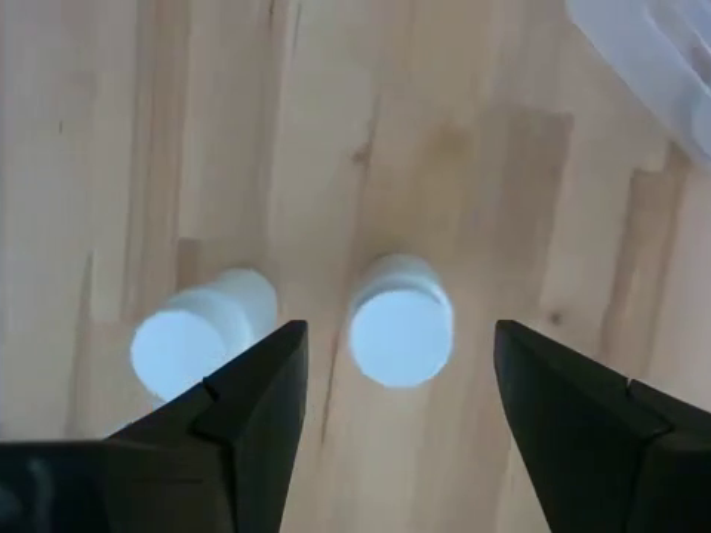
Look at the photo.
Which has more distance from the camera: the spot at pixel (239, 412) or the spot at pixel (194, 282)?
=> The spot at pixel (194, 282).
farther from camera: the spot at pixel (30, 427) or the spot at pixel (153, 356)?
=> The spot at pixel (30, 427).
What's the depth to the spot at pixel (80, 262)?
=> ~0.24 m.
Guess how far the spot at pixel (656, 120) is from the lens.
=> ~0.21 m.
I'd like the distance from the camera to the spot at pixel (19, 89).
=> ~0.23 m.
How far is the spot at pixel (239, 412) located from the spot at pixel (656, 120)?
=> ~0.22 m.
Kindly provide the distance between the spot at pixel (19, 89) and the spot at pixel (30, 427).
=> ~0.18 m.
